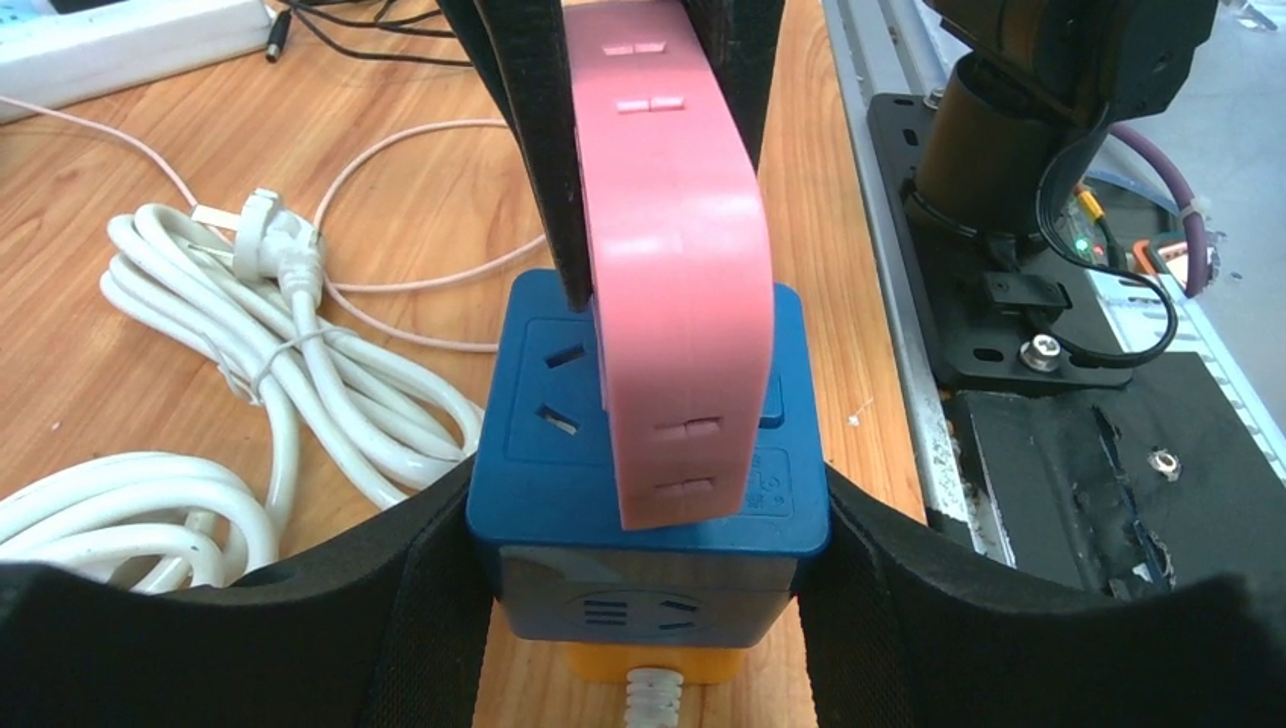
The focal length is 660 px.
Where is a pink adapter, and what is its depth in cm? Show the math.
Position in the image: (681, 257)
Opposite edges: (591, 268), (769, 250)
Span in pixels = √((769 - 591)² + (268 - 250)²) = 179 px
True span ≈ 1.6 cm
Distance from the camera = focal length · true span / span in pixels = 660 · 1.6 / 179 = 5.9 cm
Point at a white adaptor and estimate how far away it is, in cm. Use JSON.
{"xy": [82, 53], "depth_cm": 32.6}
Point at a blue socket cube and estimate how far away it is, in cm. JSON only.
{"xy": [681, 584], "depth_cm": 10.9}
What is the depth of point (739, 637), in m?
0.129
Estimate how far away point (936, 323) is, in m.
0.247
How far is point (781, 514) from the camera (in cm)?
10.3
